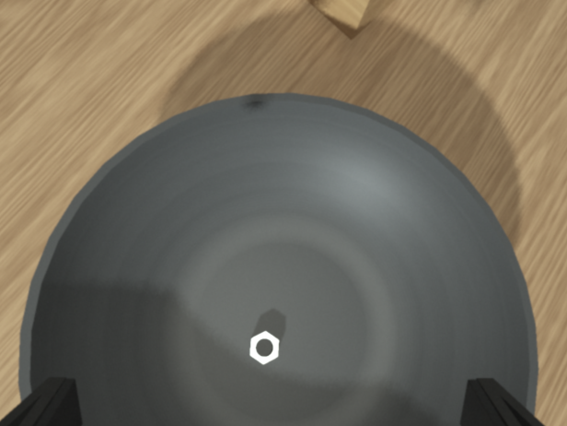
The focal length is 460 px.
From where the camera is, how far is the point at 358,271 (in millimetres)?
180

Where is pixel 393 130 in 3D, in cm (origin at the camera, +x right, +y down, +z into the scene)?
(3.9, -2.9, 16.0)

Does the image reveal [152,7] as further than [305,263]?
Yes

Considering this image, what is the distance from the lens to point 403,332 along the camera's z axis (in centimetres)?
17.4

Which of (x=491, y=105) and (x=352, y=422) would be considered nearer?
(x=352, y=422)

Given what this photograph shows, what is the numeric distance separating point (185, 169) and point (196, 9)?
86mm

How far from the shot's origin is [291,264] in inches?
6.98

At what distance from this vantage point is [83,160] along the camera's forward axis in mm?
181

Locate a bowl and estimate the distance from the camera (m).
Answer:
(287,262), 0.177 m

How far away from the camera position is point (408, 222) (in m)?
0.17

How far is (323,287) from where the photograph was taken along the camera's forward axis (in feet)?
0.58

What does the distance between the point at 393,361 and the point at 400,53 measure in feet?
0.45

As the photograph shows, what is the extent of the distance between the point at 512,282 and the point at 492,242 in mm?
15

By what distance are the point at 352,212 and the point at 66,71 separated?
132mm

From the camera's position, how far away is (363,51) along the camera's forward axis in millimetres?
210

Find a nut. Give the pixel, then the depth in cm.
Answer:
(271, 354), 16.3 cm

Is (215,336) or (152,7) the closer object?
(215,336)

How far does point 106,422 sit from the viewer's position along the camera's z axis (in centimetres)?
14.2

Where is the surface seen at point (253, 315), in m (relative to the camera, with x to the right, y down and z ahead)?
(-0.011, 0.038, 0.171)
